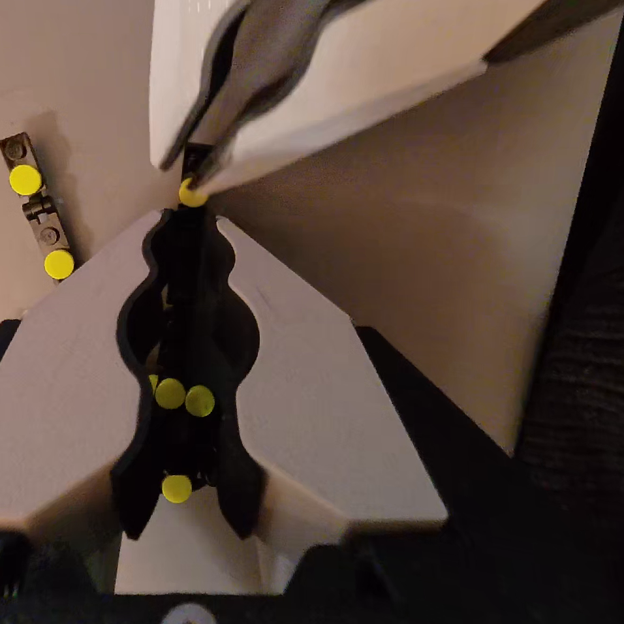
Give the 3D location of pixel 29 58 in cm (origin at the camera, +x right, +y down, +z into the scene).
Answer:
(-8.0, -7.2, 13.0)

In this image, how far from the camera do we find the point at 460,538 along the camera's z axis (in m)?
0.070

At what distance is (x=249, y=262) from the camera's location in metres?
0.113

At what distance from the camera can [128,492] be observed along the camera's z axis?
0.068 meters

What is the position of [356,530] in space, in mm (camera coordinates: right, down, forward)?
(4, 26, 68)

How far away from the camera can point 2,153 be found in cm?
12.6

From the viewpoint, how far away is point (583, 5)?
82mm

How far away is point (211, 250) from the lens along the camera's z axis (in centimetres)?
13.1

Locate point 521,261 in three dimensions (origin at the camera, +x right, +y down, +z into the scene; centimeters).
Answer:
(5.9, -1.6, 17.5)

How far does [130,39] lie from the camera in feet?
0.450

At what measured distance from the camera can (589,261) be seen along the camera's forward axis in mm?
169

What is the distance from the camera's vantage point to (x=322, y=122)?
9.7 cm

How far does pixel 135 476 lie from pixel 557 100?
0.162m
